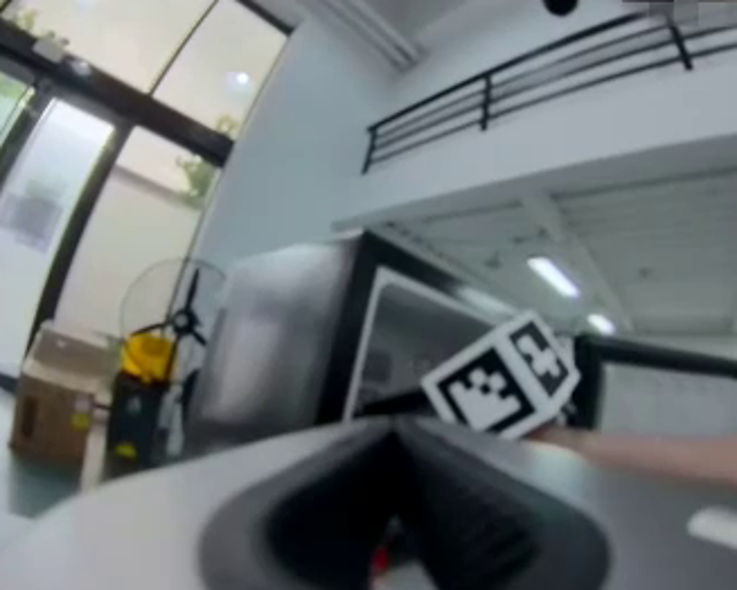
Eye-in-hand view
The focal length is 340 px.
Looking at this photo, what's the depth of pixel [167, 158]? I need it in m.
2.66 meters or so.
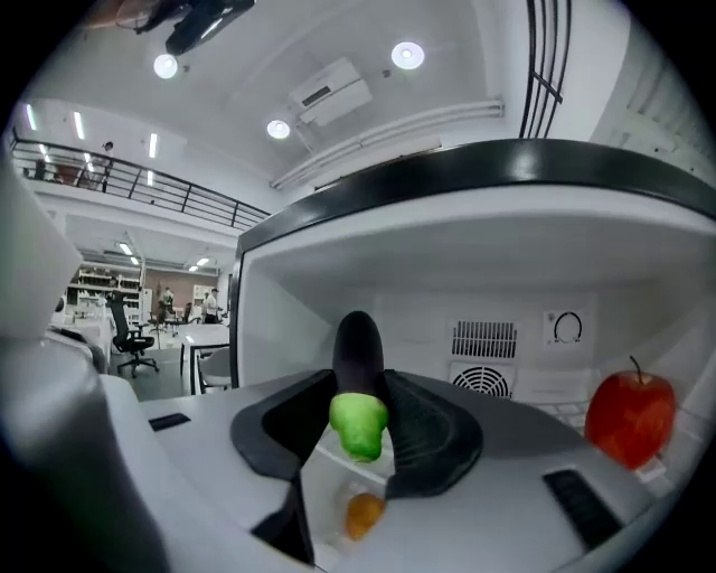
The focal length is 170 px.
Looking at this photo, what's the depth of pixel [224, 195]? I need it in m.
3.21 meters or so.
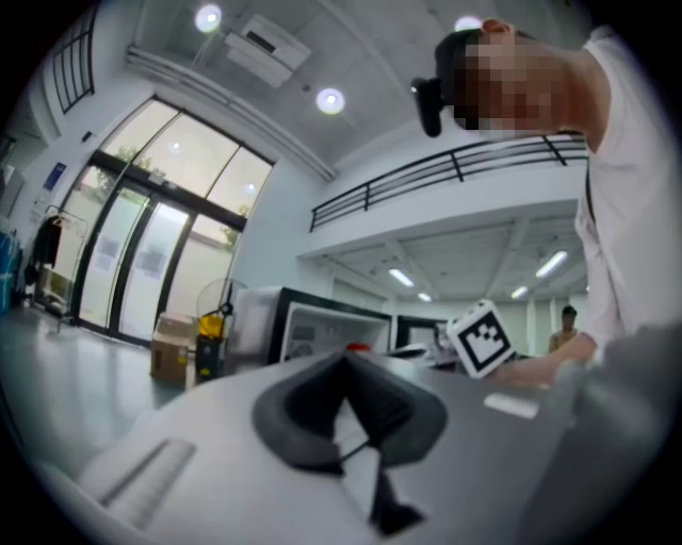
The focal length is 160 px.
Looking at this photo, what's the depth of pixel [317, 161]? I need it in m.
3.50 meters or so.
